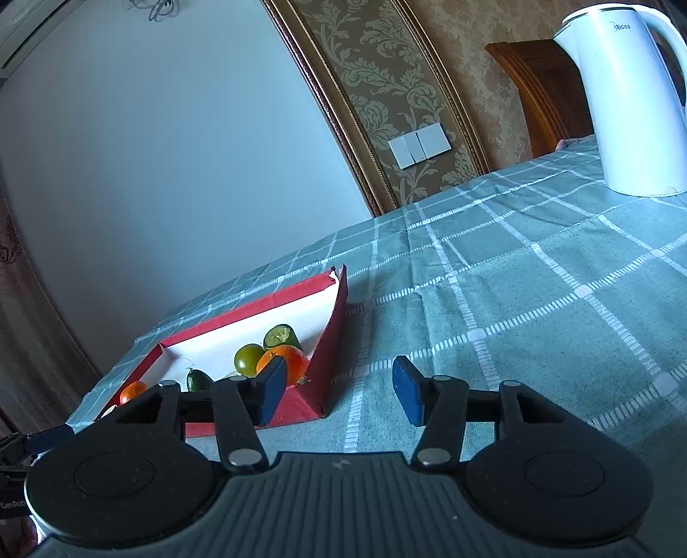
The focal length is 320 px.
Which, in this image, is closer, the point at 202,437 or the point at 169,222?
the point at 202,437

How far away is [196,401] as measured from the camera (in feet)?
0.284

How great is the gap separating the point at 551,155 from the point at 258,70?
0.813 meters

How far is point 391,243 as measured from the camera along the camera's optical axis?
46.6 centimetres

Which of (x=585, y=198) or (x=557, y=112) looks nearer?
(x=585, y=198)

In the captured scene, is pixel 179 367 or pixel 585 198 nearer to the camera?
pixel 585 198

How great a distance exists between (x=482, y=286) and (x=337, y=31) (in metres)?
0.864

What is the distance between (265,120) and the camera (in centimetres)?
82.8

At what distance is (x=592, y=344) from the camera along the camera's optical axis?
5.70 inches

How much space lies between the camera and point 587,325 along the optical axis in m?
0.159

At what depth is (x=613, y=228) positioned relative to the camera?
221 millimetres

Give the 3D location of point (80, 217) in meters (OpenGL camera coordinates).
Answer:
(-0.935, 0.249, -0.852)

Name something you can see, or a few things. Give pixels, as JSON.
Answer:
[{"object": "white kettle", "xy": [631, 103]}]

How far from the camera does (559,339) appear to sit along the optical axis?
0.164 m

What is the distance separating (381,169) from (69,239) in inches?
44.31

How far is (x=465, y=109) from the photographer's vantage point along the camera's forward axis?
81.3 cm

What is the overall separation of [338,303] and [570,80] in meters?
1.212

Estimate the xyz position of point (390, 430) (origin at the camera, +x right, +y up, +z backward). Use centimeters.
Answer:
(2.9, -8.3, -17.0)
